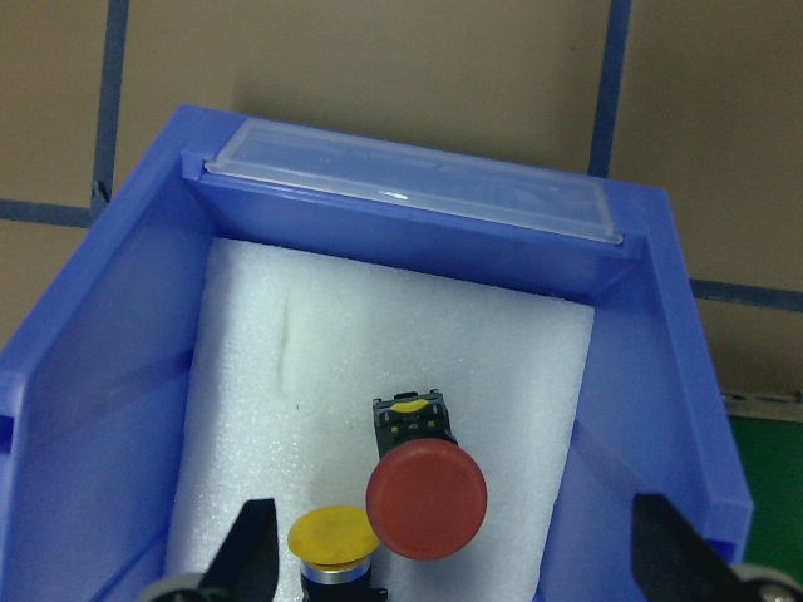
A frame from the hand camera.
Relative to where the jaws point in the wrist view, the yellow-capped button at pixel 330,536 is 5cm down.
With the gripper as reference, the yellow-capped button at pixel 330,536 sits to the left.
